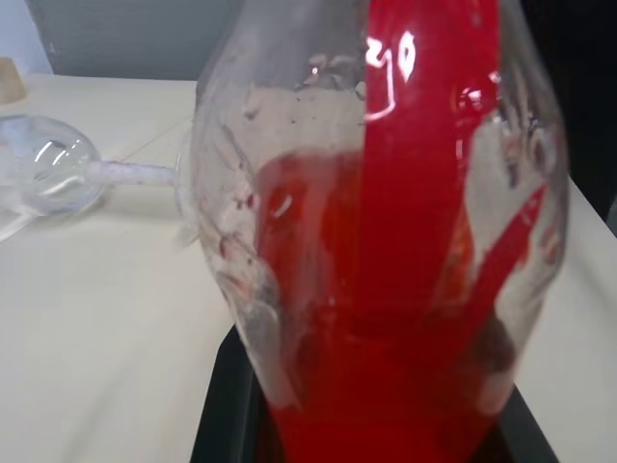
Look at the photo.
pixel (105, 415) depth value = 17cm
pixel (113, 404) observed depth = 17cm
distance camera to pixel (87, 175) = 26cm
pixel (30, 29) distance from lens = 71cm
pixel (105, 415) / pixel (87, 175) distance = 17cm
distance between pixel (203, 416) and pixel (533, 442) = 5cm
